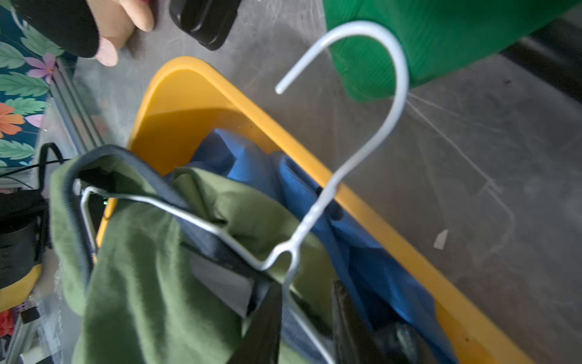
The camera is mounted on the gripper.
Is the yellow basket at column 192, row 102 located on the left relative to the gripper in this image? Reply YES or NO.
YES
How far is it, along the gripper's heading, from the fingertips to the yellow basket at column 192, row 102?
11.5 cm
